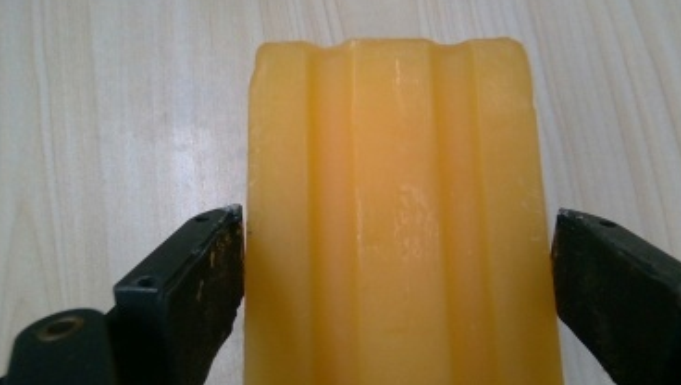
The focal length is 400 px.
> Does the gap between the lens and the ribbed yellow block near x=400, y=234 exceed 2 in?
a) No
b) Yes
b
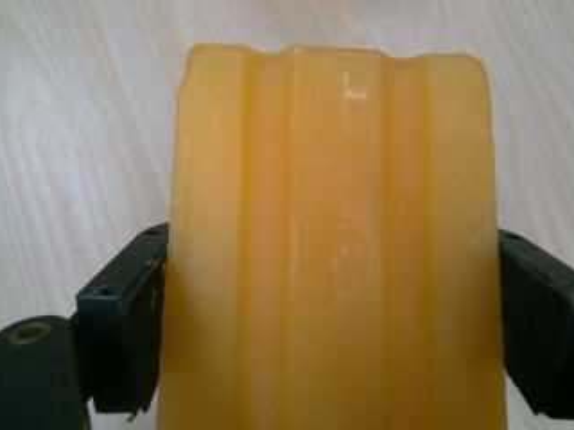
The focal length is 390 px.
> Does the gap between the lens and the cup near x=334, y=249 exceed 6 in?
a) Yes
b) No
b
